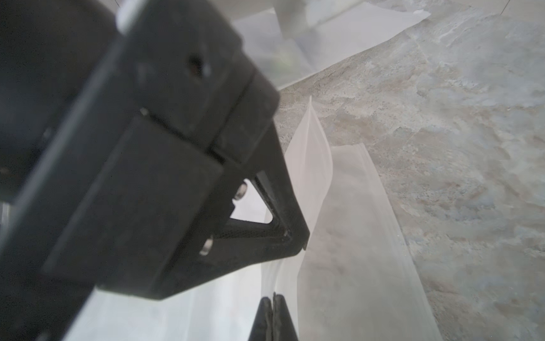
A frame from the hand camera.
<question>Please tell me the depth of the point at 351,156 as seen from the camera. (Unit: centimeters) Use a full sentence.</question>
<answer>Seen from the camera, the point at 351,156 lies at a depth of 25.1 centimeters.</answer>
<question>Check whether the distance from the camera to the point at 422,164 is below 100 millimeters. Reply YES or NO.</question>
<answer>NO</answer>
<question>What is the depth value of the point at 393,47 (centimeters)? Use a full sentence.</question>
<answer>The point at 393,47 sits 33.5 centimeters from the camera.</answer>
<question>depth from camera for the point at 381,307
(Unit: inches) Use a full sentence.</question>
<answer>The camera sees the point at 381,307 at a depth of 6.7 inches.</answer>
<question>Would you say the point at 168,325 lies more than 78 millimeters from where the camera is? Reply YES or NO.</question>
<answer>YES</answer>
